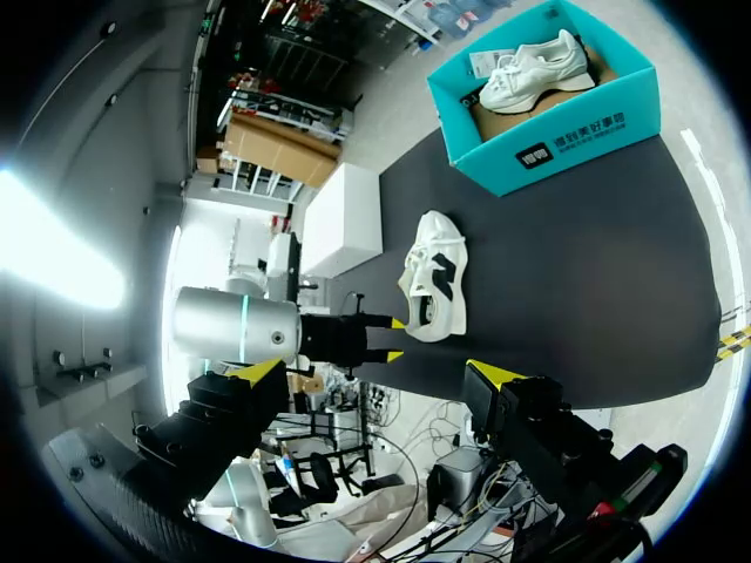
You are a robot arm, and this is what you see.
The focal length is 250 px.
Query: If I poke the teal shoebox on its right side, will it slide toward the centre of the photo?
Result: yes
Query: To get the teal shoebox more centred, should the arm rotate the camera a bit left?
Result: no
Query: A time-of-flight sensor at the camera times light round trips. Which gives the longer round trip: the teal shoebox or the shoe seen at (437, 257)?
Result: the shoe
